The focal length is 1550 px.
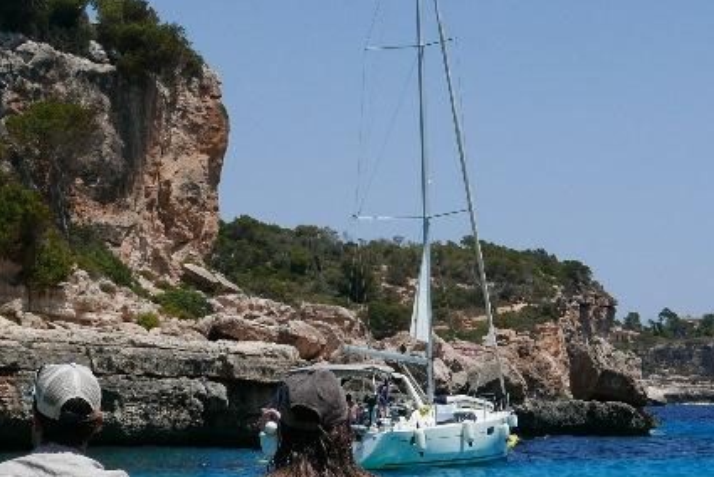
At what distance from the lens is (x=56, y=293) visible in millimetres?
36243

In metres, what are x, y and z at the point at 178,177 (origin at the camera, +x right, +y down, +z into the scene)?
(-5.44, -1.87, 47.39)

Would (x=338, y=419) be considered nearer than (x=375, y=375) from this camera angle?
Yes

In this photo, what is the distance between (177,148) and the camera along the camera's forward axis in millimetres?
47611

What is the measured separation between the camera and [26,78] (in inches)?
1749

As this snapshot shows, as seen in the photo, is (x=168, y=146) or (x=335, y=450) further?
(x=168, y=146)

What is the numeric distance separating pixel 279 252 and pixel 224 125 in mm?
24949

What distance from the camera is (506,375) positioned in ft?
201

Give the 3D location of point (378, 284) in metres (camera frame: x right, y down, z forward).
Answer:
(1.06, 2.24, 74.65)

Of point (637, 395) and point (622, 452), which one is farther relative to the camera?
point (637, 395)

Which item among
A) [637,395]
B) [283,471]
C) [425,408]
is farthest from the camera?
[637,395]

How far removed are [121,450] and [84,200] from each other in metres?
10.9

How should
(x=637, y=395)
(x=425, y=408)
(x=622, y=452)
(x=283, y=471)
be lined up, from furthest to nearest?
(x=637, y=395) > (x=622, y=452) > (x=425, y=408) > (x=283, y=471)

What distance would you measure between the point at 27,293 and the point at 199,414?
5039 millimetres

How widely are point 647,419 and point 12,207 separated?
3174 cm

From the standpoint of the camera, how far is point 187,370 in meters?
34.7

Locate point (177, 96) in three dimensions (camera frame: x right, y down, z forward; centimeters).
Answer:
(-552, -435, 4767)

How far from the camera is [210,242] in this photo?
4847cm

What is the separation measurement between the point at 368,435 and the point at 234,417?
16.7 ft

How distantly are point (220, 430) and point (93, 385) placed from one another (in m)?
32.1

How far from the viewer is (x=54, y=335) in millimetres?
32711

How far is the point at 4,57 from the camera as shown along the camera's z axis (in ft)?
147

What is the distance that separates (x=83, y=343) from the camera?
3295 centimetres
